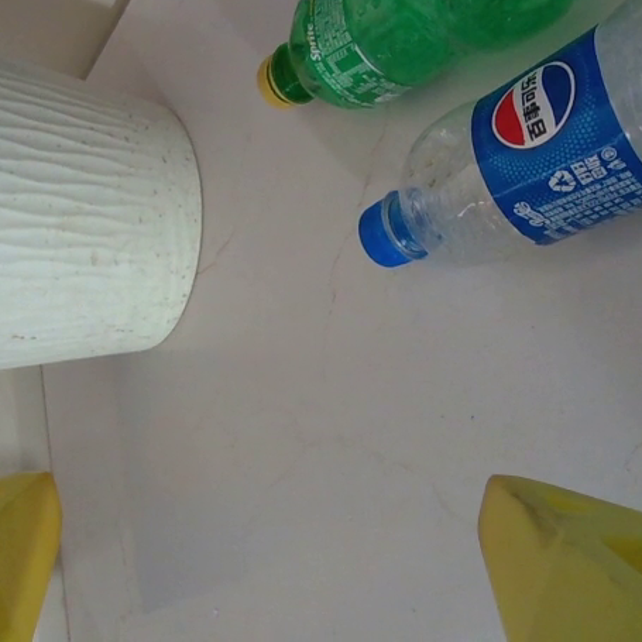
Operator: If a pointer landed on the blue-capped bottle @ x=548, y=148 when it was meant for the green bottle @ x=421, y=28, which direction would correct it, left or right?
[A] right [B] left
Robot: [B] left
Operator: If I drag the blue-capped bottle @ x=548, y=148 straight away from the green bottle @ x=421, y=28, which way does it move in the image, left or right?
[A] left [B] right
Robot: [B] right
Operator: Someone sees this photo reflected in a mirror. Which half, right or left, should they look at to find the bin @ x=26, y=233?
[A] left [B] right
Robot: [B] right
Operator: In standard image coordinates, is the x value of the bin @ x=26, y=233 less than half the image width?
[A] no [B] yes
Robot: [B] yes
